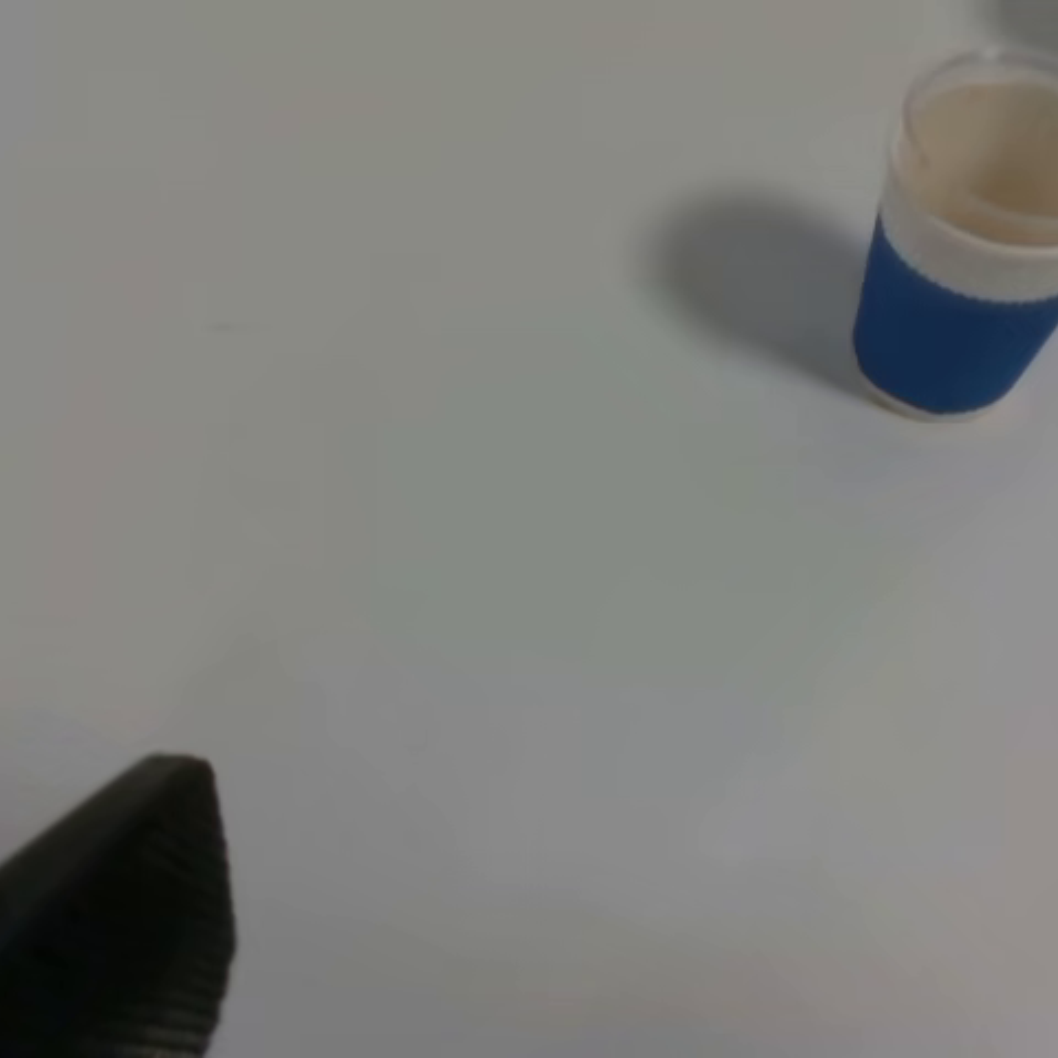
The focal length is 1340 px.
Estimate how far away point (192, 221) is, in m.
0.466
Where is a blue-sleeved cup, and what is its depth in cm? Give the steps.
Position in the image: (1026, 166)
Endpoints: (942, 417), (1055, 60)
Span in pixels = sqrt((1055 - 942)^2 + (417 - 60)^2) = 374 px
Actual span ≈ 10.7 cm
Distance from the camera = focal length * actual span / span in pixels = 1340 * 10.7 / 374 = 38.3 cm
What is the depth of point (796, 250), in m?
0.468
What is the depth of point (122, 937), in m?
0.099
